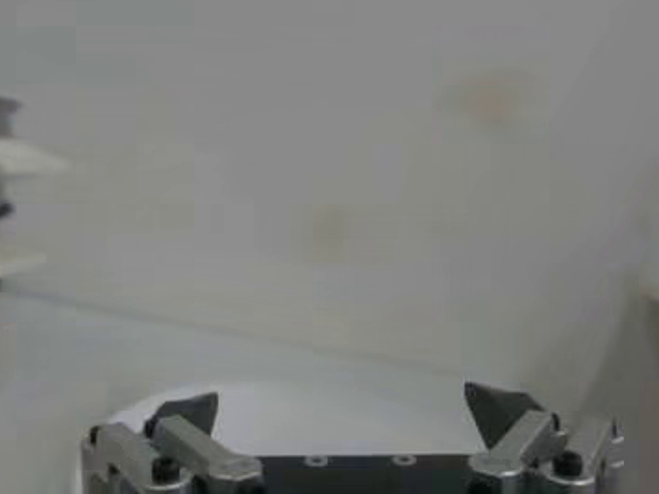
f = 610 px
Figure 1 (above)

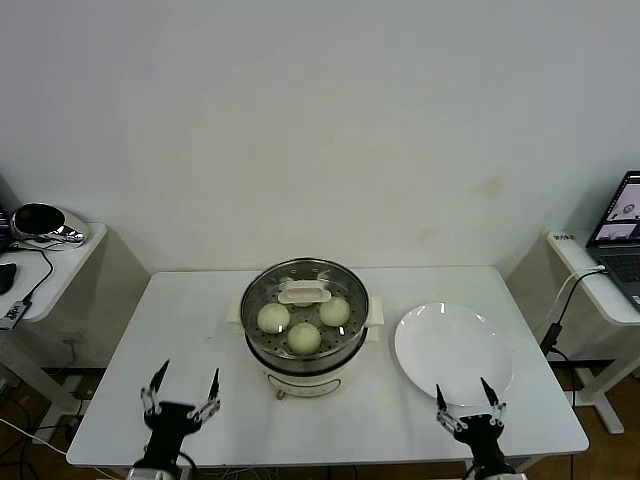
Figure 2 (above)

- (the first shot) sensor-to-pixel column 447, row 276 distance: 72 cm
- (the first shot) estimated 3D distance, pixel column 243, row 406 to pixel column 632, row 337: 51 cm
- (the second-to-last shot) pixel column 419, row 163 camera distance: 70 cm
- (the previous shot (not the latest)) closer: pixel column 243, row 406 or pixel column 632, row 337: pixel column 243, row 406
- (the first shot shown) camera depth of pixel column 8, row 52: 66 cm
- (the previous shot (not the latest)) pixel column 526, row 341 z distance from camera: 74 cm
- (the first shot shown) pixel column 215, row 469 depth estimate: 15 cm
